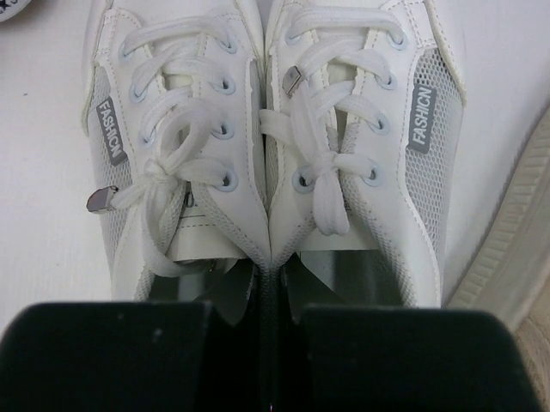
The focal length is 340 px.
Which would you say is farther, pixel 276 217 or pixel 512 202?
pixel 512 202

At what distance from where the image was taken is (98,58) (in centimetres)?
13.7

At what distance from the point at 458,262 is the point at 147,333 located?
0.591 ft

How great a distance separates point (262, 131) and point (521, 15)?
16.0 cm

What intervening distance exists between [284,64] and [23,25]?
0.167 metres

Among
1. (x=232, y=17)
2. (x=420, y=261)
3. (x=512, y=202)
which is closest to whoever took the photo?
(x=420, y=261)

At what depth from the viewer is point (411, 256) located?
108mm

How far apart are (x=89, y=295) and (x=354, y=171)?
0.531ft

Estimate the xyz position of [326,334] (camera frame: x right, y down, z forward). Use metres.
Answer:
(0.005, 0.013, 0.034)

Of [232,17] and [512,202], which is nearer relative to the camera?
[232,17]

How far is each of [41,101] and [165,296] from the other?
15.2 centimetres

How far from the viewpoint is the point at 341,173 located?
0.359 feet

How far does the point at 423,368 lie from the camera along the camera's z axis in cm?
3.1

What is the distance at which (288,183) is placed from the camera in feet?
0.376

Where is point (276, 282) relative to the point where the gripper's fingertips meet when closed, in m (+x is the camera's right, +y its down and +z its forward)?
(0.003, 0.006, -0.040)

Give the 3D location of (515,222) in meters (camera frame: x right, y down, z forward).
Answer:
(0.114, 0.007, 0.160)

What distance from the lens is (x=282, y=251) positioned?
110mm

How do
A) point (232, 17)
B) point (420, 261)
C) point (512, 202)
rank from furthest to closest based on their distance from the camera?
1. point (512, 202)
2. point (232, 17)
3. point (420, 261)

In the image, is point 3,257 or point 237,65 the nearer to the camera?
point 237,65

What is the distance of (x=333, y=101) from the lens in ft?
0.379

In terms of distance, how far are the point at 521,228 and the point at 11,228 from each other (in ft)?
0.870

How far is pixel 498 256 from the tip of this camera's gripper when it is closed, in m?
0.111

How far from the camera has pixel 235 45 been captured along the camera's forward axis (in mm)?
130

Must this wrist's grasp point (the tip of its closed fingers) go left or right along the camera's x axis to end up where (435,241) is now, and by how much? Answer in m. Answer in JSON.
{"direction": "right", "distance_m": 0.059}

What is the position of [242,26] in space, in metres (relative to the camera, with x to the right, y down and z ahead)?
(-0.013, -0.074, 0.136)

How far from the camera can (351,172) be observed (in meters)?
0.107

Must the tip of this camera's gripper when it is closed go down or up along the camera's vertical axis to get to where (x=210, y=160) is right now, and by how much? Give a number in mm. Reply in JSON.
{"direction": "up", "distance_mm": 33}
